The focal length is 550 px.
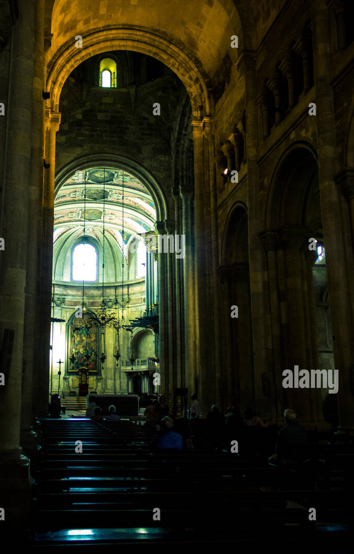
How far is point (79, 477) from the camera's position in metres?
5.74

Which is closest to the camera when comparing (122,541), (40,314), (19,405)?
(122,541)

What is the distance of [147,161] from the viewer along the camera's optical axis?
2583cm

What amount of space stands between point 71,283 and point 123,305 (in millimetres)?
4440

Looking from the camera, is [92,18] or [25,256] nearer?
[25,256]

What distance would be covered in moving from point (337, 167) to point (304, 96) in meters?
2.48

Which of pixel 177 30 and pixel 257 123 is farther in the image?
pixel 177 30

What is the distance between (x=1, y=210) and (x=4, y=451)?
9.02 ft

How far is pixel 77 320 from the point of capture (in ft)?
136

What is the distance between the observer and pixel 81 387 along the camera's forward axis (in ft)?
121

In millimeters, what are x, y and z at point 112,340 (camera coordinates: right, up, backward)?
(-4816, -4791, -41210)

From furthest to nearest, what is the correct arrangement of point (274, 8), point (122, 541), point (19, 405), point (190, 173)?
point (190, 173) → point (274, 8) → point (19, 405) → point (122, 541)

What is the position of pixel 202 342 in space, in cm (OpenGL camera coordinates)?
(83, -215, -1800)

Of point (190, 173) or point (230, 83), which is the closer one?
point (230, 83)

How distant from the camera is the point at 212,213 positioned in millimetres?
18853

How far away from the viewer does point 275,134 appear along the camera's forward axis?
1404 cm

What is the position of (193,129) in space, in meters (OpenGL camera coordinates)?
(0.58, 5.28, -19.68)

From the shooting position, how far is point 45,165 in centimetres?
1550

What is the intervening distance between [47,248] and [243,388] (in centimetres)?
776

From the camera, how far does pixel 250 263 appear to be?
1465cm

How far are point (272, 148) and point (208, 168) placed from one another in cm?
529

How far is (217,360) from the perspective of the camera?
1758 cm

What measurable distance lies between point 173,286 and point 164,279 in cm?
69
